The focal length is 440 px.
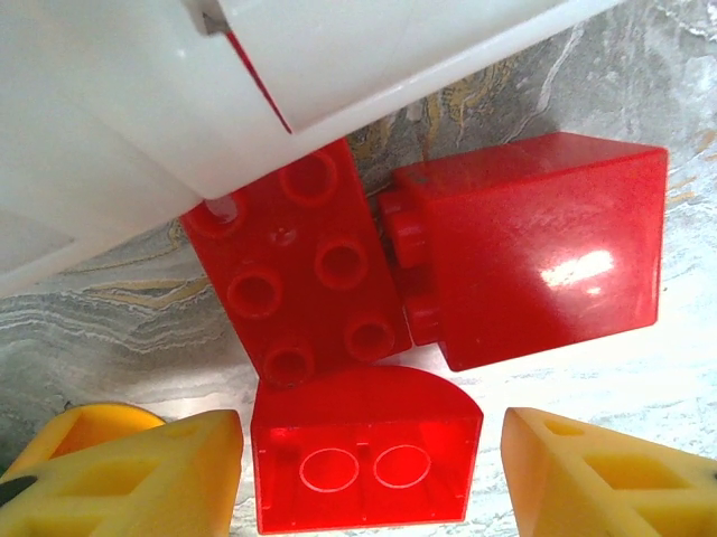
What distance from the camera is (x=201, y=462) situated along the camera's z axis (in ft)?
0.241

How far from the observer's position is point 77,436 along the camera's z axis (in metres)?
0.100

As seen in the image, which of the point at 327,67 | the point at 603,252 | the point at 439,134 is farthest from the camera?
the point at 439,134

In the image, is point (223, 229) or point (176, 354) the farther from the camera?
point (176, 354)

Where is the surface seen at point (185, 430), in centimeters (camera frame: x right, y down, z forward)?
(-3.3, 3.0, 8.0)

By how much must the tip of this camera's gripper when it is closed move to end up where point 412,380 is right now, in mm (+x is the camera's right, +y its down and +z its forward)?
(10, -9, 11)

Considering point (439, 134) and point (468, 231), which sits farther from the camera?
point (439, 134)

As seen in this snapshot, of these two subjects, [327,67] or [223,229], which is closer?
[327,67]

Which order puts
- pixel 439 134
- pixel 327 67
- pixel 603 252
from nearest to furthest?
1. pixel 327 67
2. pixel 603 252
3. pixel 439 134

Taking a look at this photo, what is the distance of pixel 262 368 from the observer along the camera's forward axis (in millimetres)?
86

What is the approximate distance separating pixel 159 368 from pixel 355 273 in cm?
6.0

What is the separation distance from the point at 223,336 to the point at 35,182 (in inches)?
2.49

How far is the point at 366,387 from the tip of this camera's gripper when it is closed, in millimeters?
10

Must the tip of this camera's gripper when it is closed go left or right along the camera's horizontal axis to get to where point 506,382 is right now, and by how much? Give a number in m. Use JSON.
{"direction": "right", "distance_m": 0.037}

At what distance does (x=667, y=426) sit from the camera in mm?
131

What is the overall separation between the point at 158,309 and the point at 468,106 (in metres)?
0.082

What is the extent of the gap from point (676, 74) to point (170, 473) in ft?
0.404

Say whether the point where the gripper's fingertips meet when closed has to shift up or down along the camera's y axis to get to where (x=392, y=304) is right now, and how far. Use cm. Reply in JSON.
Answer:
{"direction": "up", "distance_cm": 2.8}

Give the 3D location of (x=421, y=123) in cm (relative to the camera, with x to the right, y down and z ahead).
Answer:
(1.2, -3.0, 9.1)

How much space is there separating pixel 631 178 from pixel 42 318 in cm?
12.1

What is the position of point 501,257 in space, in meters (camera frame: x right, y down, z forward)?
(0.022, -0.002, 0.070)

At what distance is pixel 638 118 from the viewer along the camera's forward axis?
0.096 metres

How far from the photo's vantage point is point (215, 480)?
0.079 m

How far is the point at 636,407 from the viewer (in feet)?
0.416

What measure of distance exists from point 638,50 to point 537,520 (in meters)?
0.094

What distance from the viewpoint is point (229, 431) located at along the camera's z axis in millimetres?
86

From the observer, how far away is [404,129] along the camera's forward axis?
0.091m
